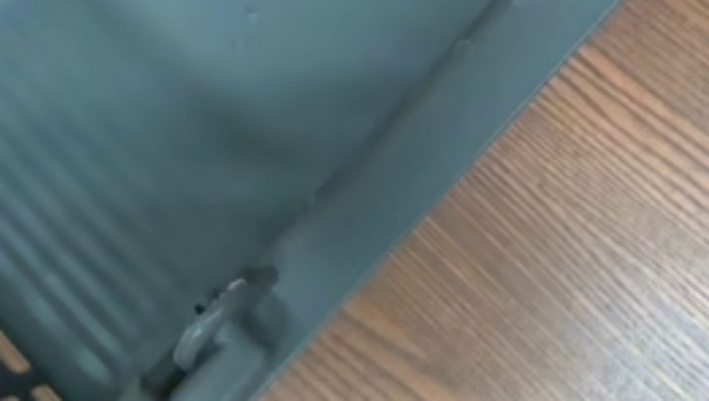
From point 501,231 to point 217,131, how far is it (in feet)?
0.47

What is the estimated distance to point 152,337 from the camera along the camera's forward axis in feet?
1.39

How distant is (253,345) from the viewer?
5.73 inches

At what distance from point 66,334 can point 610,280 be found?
0.26 m

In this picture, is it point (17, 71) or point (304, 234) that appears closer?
point (304, 234)

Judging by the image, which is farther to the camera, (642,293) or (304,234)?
(642,293)

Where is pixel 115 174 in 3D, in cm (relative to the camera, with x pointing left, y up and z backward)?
(11.6, 1.4, -43.4)

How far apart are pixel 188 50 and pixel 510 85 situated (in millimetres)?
313

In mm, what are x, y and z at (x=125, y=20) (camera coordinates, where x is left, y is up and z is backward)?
(114, 91, -437)

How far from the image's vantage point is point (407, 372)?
41.9 cm

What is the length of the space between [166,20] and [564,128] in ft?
0.66

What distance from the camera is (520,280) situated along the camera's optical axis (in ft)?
1.36

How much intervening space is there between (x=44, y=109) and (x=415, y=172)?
341 millimetres

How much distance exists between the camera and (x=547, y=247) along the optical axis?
41.3 centimetres

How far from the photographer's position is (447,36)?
1.356ft

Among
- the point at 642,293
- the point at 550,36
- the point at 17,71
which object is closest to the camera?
the point at 550,36

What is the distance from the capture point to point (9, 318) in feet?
1.42

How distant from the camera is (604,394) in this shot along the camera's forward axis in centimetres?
40.3

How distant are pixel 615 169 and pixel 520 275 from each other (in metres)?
0.07

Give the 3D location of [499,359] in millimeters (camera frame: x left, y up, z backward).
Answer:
(-67, -71, -413)

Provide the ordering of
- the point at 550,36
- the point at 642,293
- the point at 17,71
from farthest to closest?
1. the point at 17,71
2. the point at 642,293
3. the point at 550,36

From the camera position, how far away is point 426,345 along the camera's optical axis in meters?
0.42

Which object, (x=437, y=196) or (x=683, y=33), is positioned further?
(x=683, y=33)
